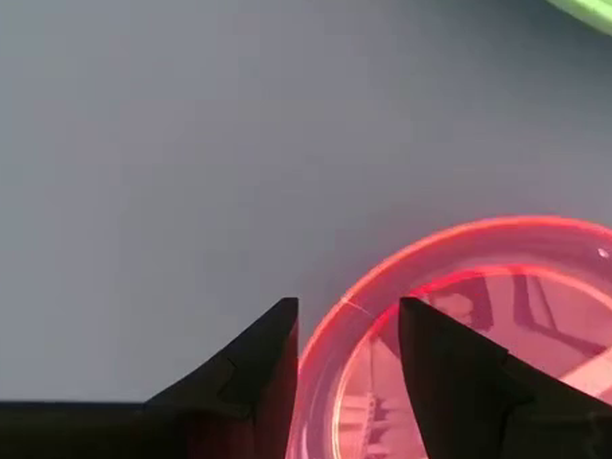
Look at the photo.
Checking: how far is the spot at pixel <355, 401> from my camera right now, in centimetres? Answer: Depth: 14.7 centimetres.
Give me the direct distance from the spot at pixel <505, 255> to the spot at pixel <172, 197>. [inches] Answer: Roughly 4.5 inches in a straight line.
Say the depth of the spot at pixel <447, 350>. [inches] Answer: I'd estimate 3.0 inches.
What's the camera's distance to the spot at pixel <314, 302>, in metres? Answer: It's roughly 0.153 metres from the lens.
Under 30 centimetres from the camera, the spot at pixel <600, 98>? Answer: yes
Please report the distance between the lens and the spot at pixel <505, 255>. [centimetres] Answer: Approximately 14.2 centimetres.
